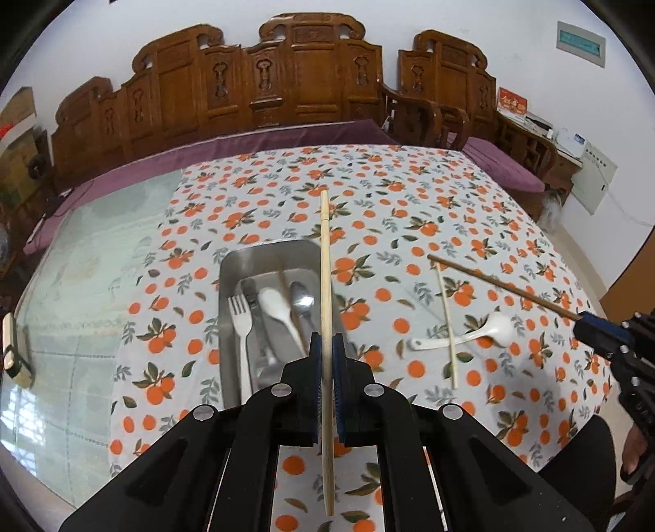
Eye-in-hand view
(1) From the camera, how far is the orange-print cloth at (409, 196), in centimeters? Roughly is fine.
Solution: Maybe 47 centimeters.
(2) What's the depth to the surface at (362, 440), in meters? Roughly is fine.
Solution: Its depth is about 0.07 meters.
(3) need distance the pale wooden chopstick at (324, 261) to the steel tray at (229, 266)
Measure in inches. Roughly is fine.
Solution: Straight line: 7 inches.
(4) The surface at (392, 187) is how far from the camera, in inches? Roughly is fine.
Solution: The depth is 19 inches.
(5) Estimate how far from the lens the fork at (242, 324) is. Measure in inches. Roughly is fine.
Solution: Somewhere near 11 inches.
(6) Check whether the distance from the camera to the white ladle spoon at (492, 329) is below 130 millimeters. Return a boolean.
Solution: false
